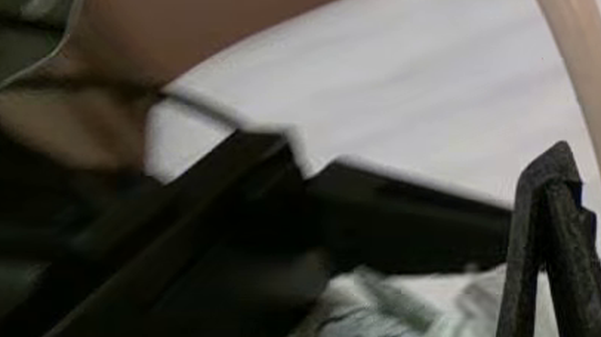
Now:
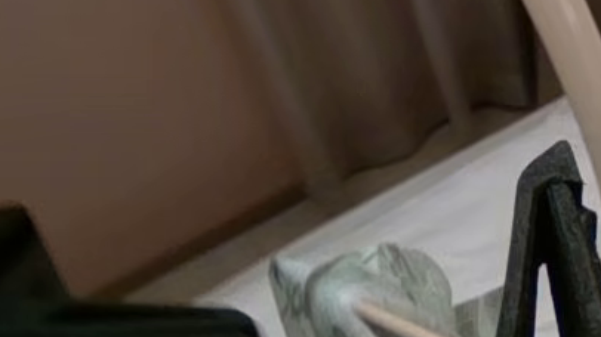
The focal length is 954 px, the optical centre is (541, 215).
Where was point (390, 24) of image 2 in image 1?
out of view
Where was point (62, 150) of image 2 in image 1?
out of view
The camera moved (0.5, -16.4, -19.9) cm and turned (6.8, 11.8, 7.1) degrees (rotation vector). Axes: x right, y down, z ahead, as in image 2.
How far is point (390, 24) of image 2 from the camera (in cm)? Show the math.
In image 1: out of view, so can't triangulate
Depth by eye ≈ 181.9 cm
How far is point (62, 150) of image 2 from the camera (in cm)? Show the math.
In image 1: out of view, so can't triangulate
Depth by eye ≈ 162.5 cm
